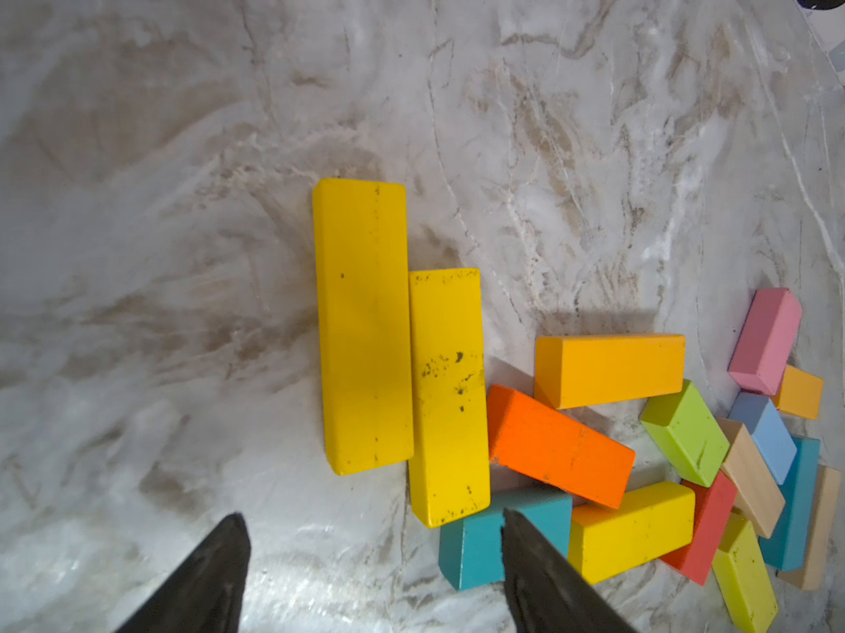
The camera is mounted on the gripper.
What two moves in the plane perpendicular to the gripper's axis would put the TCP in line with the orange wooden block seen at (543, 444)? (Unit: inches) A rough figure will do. It's 3 inches right and 1 inch down.
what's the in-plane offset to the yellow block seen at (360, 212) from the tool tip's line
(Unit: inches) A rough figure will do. Correction is 0 inches left and 3 inches up.
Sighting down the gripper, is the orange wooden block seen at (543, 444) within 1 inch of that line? no
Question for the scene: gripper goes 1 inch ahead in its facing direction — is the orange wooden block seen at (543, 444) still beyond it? yes
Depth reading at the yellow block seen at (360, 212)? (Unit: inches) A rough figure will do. 5 inches from the camera.
